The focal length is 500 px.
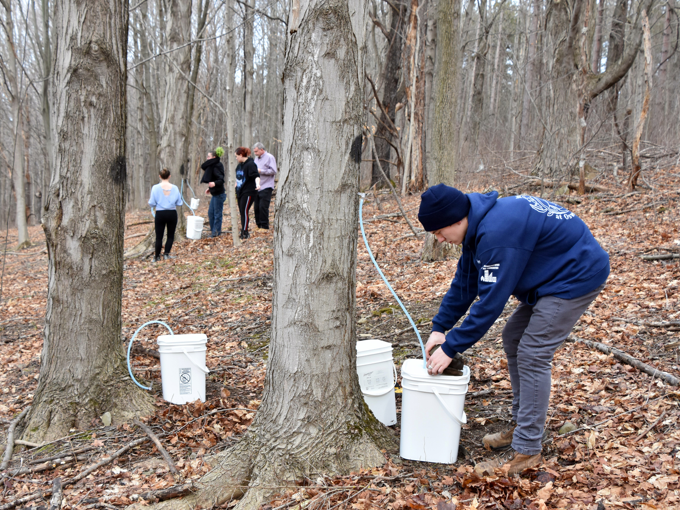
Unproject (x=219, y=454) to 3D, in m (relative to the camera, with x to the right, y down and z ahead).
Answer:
(-0.72, 1.19, 2.96)

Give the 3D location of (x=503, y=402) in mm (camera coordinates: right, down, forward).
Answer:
(1162, 1052, 3607)

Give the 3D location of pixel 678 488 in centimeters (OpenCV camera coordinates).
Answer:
(158, 109, 240)

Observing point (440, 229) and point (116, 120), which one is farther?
point (116, 120)

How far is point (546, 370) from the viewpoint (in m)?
2.68

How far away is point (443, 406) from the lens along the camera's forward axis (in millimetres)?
2773

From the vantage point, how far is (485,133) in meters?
18.3

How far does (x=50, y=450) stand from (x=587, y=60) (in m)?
11.0

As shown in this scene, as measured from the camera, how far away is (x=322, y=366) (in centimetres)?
267

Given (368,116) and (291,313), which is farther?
(368,116)

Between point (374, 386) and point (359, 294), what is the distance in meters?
3.12

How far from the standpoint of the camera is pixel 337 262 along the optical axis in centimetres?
266

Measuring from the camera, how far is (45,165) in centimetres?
2422

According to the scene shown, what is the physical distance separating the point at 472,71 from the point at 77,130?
80.2 ft

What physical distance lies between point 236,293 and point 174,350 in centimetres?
349

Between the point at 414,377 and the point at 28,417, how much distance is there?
280 centimetres

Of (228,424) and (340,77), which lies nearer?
(340,77)

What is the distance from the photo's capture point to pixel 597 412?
3.27 m

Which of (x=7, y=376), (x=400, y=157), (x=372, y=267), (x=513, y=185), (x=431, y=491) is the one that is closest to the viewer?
(x=431, y=491)

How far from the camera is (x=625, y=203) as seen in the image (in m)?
8.44

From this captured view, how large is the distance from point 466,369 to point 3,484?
2920 millimetres

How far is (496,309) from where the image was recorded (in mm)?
2522

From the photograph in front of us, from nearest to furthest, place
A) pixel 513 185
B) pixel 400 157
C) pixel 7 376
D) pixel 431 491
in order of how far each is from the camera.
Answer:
pixel 431 491
pixel 7 376
pixel 513 185
pixel 400 157
